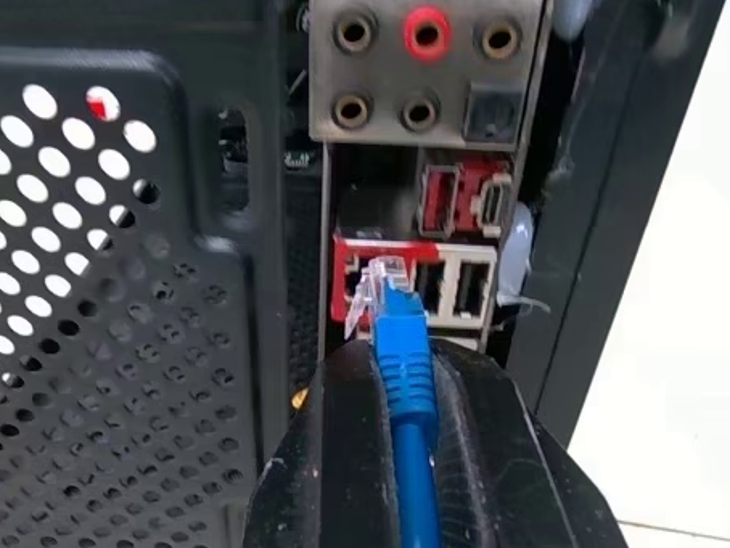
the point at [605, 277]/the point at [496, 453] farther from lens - the point at [605, 277]
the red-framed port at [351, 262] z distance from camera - 123 millimetres
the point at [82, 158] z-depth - 110 millimetres
